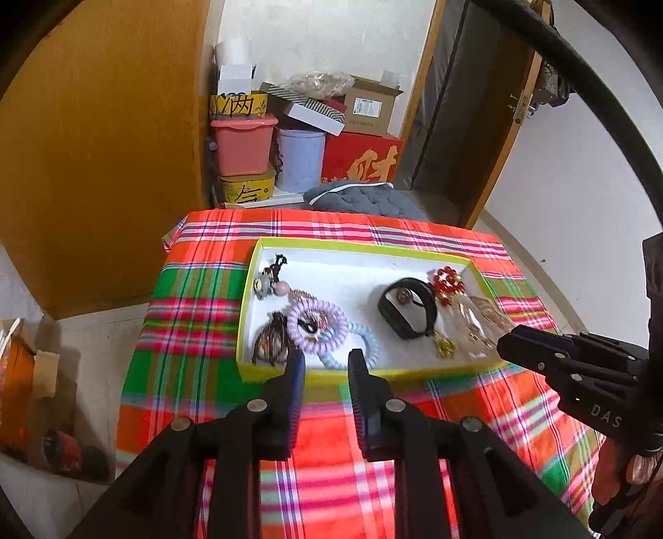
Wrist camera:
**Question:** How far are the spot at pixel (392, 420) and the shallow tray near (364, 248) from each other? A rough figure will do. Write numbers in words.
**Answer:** two hundred thirty-eight millimetres

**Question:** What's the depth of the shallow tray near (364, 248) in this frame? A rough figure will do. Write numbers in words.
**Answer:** two hundred ninety-one millimetres

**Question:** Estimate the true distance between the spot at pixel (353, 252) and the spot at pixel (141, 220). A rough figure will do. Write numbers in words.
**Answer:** five hundred ninety-eight millimetres

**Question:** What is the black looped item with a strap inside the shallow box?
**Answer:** It looks like a black wristband or fitness band.

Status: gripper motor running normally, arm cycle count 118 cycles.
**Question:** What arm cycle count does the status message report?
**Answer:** The status message reports 118 cycles.

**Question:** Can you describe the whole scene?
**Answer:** A black gripper reaches over a surface covered in a bright plaid cloth, where a shallow white box with a yellow-green rim holds hair ties and jewellery. Behind it, boxes and buckets are piled against a wall between brown wooden doors, with a grey cushion in front of them.

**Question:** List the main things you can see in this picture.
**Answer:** There is a plaid cloth, a shallow box of hair ties and jewellery, a black gripper, stacked boxes and buckets, a grey cushion and wooden doors.

